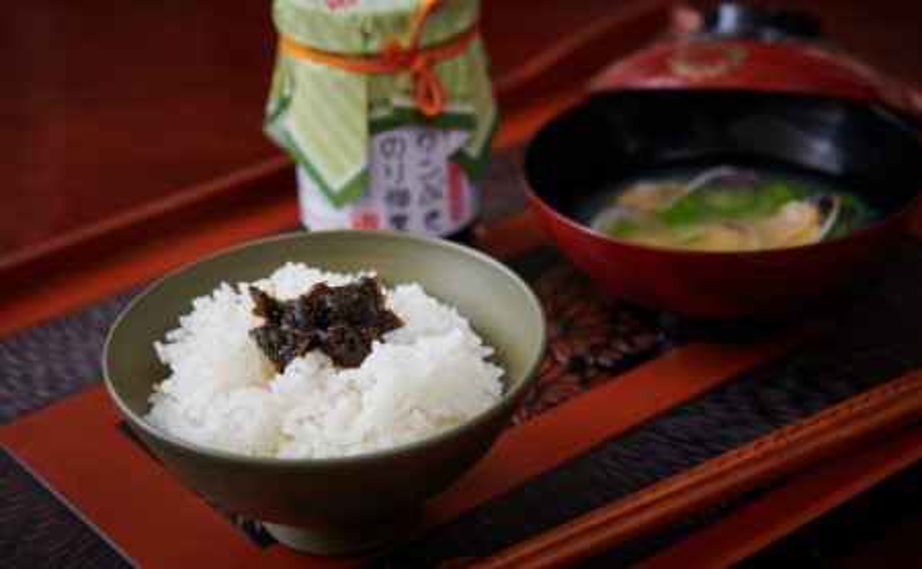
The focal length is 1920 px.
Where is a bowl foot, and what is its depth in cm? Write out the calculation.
Location: (341, 535)
Endpoints: (273, 537), (414, 522)
Size in the image = sqrt((414 - 273)^2 + (537 - 522)^2) = 142 px
Actual size: about 3.9 cm
Depth = focal length * actual size / size in the image = 1920 * 3.9 / 142 = 52.7 cm
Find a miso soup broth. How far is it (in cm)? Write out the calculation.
Location: (726, 209)
Endpoints: (574, 211), (873, 209)
Size in the image = sqrt((873 - 574)^2 + (211 - 209)^2) = 299 px
Actual size: about 10.3 cm
Depth = focal length * actual size / size in the image = 1920 * 10.3 / 299 = 66.1 cm
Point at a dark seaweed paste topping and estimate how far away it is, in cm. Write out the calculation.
Location: (324, 322)
Endpoints: (250, 332), (396, 316)
Size in the image = sqrt((396 - 250)^2 + (332 - 316)^2) = 147 px
Actual size: about 4.1 cm
Depth = focal length * actual size / size in the image = 1920 * 4.1 / 147 = 53.6 cm
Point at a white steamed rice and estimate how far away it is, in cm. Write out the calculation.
Location: (310, 385)
Endpoints: (154, 389), (498, 373)
Size in the image = sqrt((498 - 154)^2 + (389 - 373)^2) = 344 px
Actual size: about 9.2 cm
Depth = focal length * actual size / size in the image = 1920 * 9.2 / 344 = 51.3 cm
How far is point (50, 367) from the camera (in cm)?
62.5
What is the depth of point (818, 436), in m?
0.532
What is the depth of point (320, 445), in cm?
49.8
